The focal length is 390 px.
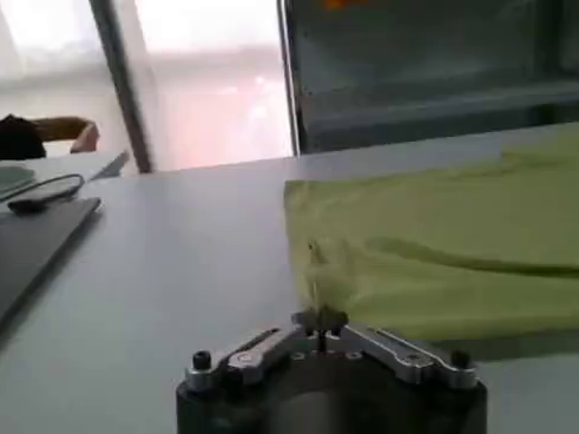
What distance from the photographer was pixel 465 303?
248 millimetres

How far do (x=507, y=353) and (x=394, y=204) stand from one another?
0.204 meters

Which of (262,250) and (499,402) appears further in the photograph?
(262,250)

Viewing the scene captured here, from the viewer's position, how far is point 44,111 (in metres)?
1.698

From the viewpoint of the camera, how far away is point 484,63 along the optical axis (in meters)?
1.414

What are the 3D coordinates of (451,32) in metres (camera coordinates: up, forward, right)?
(0.650, 1.362, 0.569)

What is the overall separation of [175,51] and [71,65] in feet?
1.455

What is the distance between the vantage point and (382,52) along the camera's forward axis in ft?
4.536

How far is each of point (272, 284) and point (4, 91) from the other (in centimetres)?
190.6

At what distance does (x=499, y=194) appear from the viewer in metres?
0.394

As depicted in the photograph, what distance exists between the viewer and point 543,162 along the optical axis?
455 mm

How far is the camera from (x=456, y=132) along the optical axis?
1.497 m

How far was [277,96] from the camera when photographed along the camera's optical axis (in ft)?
5.363

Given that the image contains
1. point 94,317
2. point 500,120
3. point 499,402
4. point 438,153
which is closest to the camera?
point 499,402

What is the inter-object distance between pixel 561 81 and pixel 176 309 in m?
1.394

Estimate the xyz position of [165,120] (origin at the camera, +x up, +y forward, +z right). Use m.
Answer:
(0.418, 1.704, -0.540)

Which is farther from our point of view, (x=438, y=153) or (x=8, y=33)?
(x=8, y=33)

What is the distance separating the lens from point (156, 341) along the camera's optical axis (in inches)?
10.16

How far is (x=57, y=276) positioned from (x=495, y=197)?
0.428m

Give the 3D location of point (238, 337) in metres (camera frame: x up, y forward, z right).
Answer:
(-0.078, 0.252, -0.033)

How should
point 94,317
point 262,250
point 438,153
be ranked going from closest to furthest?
point 94,317, point 262,250, point 438,153

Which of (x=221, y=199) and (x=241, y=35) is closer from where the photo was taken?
(x=221, y=199)

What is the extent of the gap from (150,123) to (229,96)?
1.225 ft
